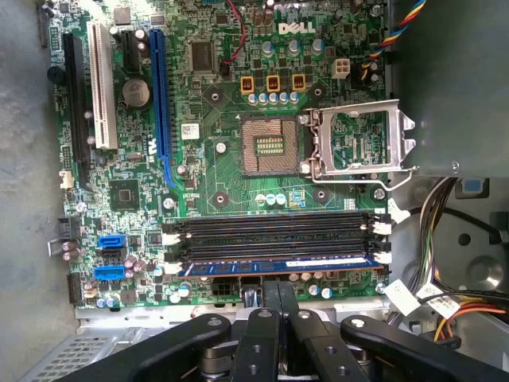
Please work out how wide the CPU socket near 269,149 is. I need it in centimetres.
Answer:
4.1
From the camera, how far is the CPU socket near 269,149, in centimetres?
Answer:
23.2
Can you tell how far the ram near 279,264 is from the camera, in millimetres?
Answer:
218
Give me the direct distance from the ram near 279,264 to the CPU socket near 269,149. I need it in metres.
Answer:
0.083
